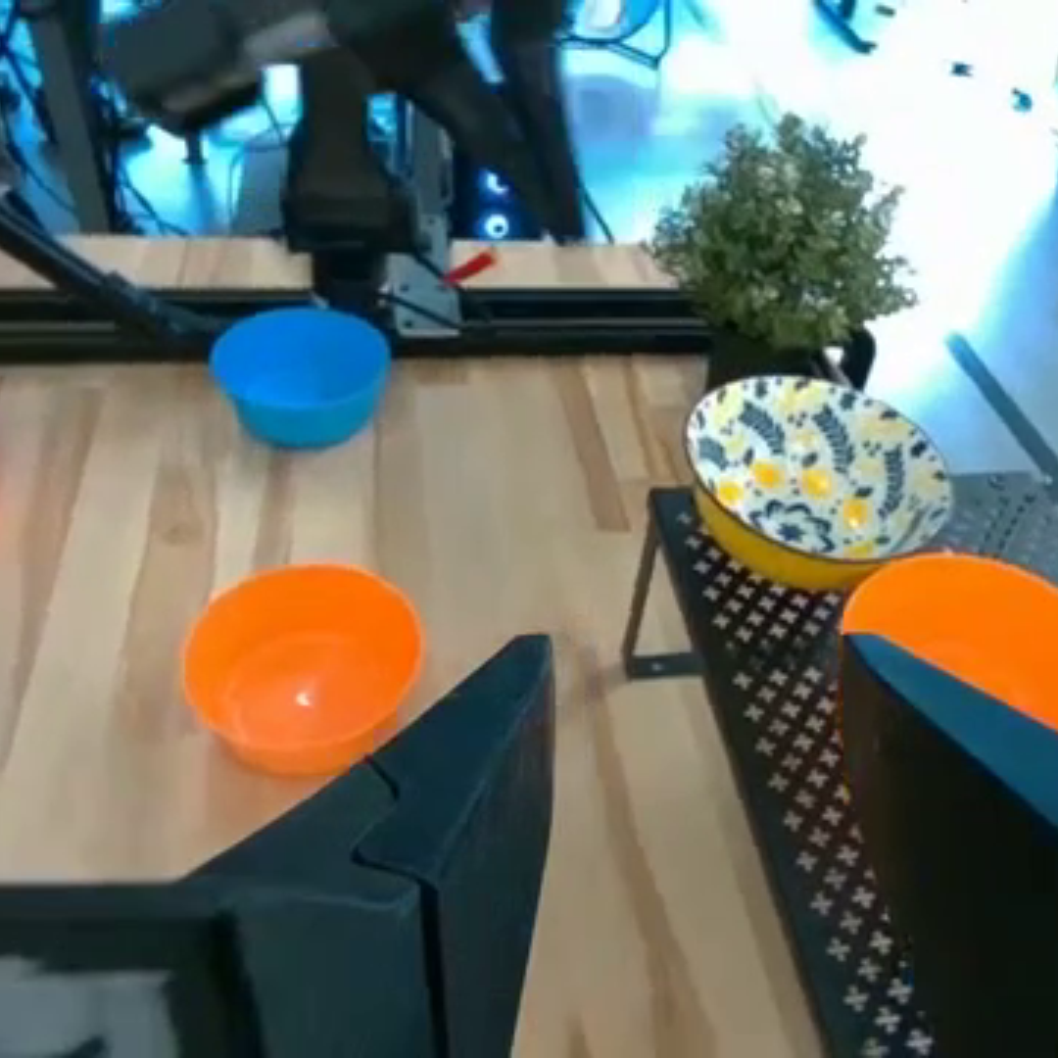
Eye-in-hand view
If the orange bowl near column 974, row 615 slid sideways at a constant speed, which way, left or right, would get it out of the photo later?
(a) left
(b) right
(a) left

Would the orange bowl near column 974, row 615 be in the half of this photo touching the neighbouring image if the neighbour went on the right?
(a) no
(b) yes
(b) yes

If we cropped this photo down to only its right half, would the bright blue mini bowl near column 301, row 357 still be in it?
(a) yes
(b) no
(b) no

